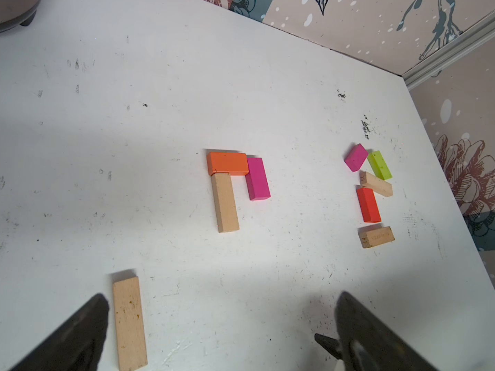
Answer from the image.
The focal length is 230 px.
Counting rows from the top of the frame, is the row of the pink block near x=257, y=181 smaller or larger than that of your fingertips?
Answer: smaller
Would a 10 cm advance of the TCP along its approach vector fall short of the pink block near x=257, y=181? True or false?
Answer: true
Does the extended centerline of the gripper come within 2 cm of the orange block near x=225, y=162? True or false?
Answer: false
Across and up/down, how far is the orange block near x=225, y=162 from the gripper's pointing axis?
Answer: right 0.8 cm, down 5.2 cm
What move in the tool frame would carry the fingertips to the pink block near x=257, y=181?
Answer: right 5.6 cm, down 8.0 cm, forward 24.1 cm
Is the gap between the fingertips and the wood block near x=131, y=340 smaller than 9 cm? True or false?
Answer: false
